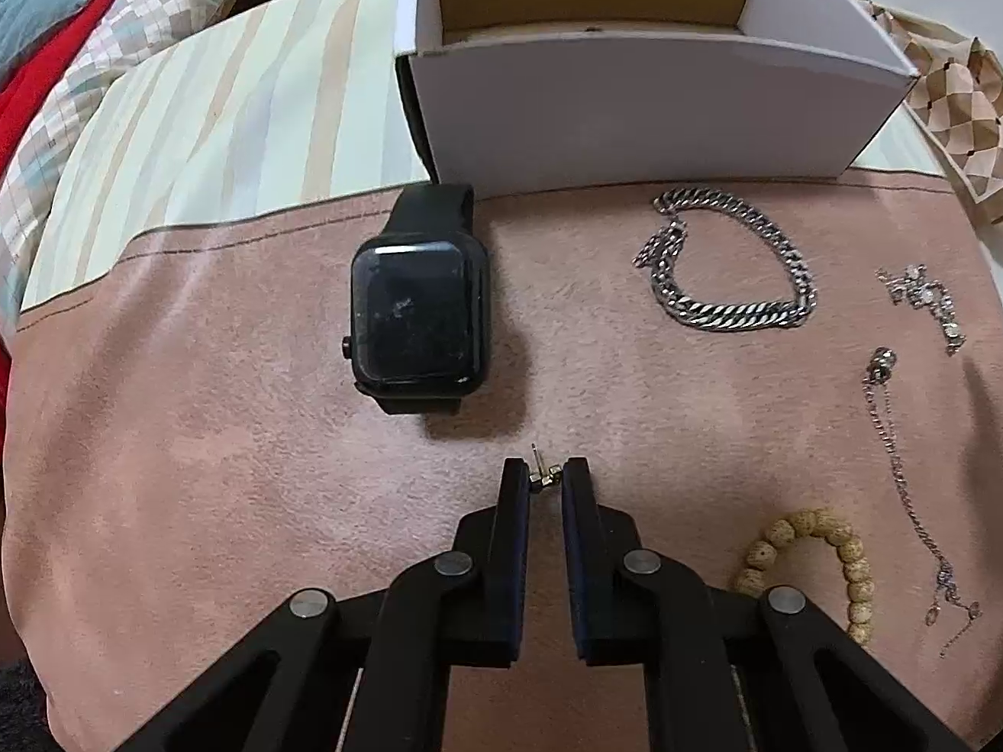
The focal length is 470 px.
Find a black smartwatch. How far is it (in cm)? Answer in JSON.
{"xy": [420, 312], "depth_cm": 10.3}
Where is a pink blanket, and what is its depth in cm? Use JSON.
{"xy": [233, 442], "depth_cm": 13.5}
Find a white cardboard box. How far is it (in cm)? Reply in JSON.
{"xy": [645, 114], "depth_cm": 13.1}
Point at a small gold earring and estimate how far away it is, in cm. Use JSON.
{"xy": [542, 474], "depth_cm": 13.5}
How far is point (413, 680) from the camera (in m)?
0.051
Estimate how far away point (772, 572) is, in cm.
12.6
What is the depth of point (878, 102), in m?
0.124
